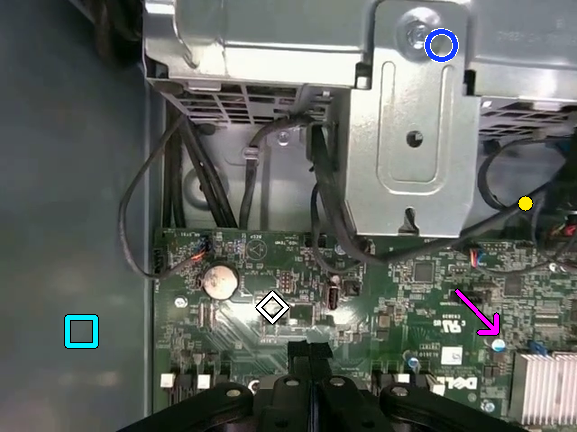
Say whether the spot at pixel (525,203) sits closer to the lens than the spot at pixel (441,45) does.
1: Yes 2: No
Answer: 2
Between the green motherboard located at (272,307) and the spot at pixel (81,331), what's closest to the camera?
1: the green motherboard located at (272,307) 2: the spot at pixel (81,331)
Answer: 2
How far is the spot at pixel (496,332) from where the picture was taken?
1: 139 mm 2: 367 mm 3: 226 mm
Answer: 3
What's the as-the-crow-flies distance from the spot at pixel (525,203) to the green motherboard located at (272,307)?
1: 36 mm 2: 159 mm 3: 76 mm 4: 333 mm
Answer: 2
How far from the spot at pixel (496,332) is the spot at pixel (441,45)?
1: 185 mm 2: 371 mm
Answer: 1
